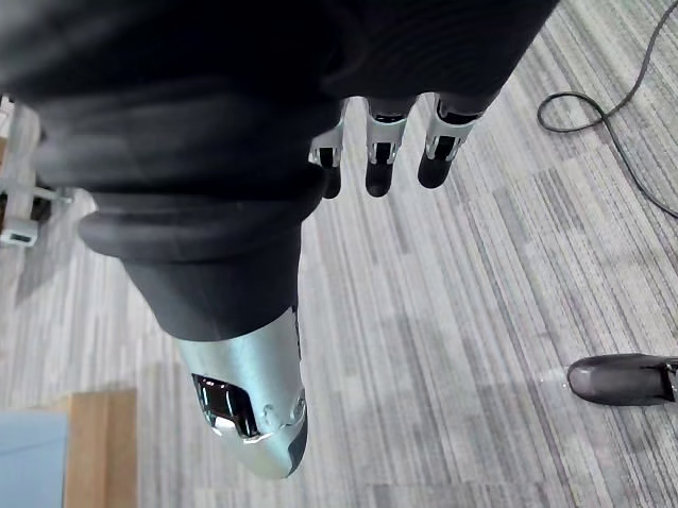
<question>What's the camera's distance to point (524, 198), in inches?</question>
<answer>about 24.5 inches</answer>
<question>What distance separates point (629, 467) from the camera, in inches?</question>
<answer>about 17.7 inches</answer>
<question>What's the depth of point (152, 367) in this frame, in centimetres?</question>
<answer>about 105.6 centimetres</answer>
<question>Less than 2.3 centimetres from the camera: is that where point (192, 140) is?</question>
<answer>no</answer>
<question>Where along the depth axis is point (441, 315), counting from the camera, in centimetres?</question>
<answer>about 62.1 centimetres</answer>
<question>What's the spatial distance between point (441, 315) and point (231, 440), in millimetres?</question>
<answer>about 551 millimetres</answer>
